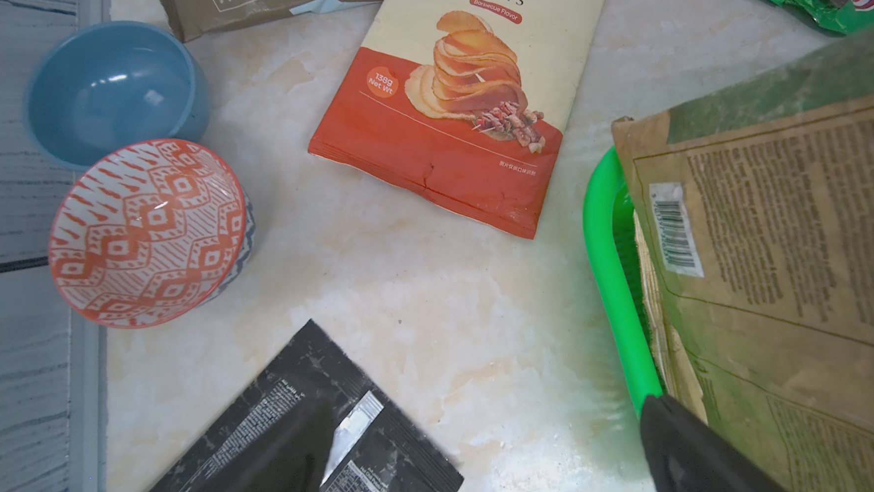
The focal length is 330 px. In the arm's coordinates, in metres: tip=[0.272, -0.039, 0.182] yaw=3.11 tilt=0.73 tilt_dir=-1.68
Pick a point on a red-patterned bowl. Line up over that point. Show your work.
Red-patterned bowl: at (150, 231)
Spot straight below the gripper: (460, 344)
Offset right in the image: about -0.225 m
Offset up in the image: about 0.076 m
Image right, in the arm's axes = (cos(yaw), sin(yaw)) = (cos(3.11), sin(3.11)) = (-1.000, 0.032)
Image up, in the arm's axes = (-sin(yaw), cos(yaw)) = (-0.032, -1.000)
Move = offset right * image right + offset up * image up = -0.225 * (-1.000, 0.032) + 0.076 * (-0.032, -1.000) = (0.223, -0.083) m
Target = tip + move = (0.272, -0.039) + (0.223, -0.083) = (0.495, -0.122) m
Length of the move = sqrt(0.223^2 + (-0.083)^2) = 0.238 m
Lined up to begin with (within 0.02 m)? 0.238 >= 0.02, so no
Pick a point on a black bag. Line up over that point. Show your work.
Black bag: at (308, 442)
Spot straight below the gripper: (460, 344)
Offset right in the image: about -0.041 m
Offset up in the image: about -0.005 m
Image right, in the arm's axes = (cos(yaw), sin(yaw)) = (cos(3.11), sin(3.11)) = (-1.000, 0.032)
Image up, in the arm's axes = (-sin(yaw), cos(yaw)) = (-0.032, -1.000)
Move = offset right * image right + offset up * image up = -0.041 * (-1.000, 0.032) + (-0.005) * (-0.032, -1.000) = (0.041, 0.004) m
Target = tip + move = (0.272, -0.039) + (0.041, 0.004) = (0.313, -0.035) m
Length of the move = sqrt(0.041^2 + 0.004^2) = 0.041 m
Lined up to begin with (within 0.02 m)? 0.041 >= 0.02, so no
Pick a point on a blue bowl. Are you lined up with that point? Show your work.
Blue bowl: at (113, 91)
Spot straight below the gripper: (460, 344)
Offset right in the image: about -0.279 m
Offset up in the image: about 0.182 m
Image right, in the arm's axes = (cos(yaw), sin(yaw)) = (cos(3.11), sin(3.11)) = (-1.000, 0.032)
Image up, in the arm's axes = (-sin(yaw), cos(yaw)) = (-0.032, -1.000)
Move = offset right * image right + offset up * image up = -0.279 * (-1.000, 0.032) + 0.182 * (-0.032, -1.000) = (0.273, -0.191) m
Target = tip + move = (0.272, -0.039) + (0.273, -0.191) = (0.545, -0.230) m
Length of the move = sqrt(0.273^2 + (-0.191)^2) = 0.333 m
Lined up (within 0.02 m)? 0.333 >= 0.02, so no
